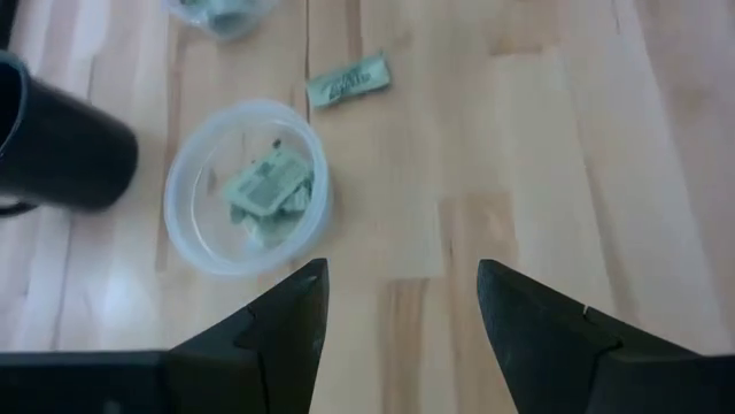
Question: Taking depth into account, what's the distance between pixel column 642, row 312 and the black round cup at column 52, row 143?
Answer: Around 37.4 cm.

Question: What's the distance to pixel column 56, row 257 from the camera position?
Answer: Around 31.3 cm.

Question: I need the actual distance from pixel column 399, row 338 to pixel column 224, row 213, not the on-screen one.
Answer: Around 13.8 cm.

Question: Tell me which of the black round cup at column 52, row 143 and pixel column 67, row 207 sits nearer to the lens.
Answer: The black round cup at column 52, row 143.

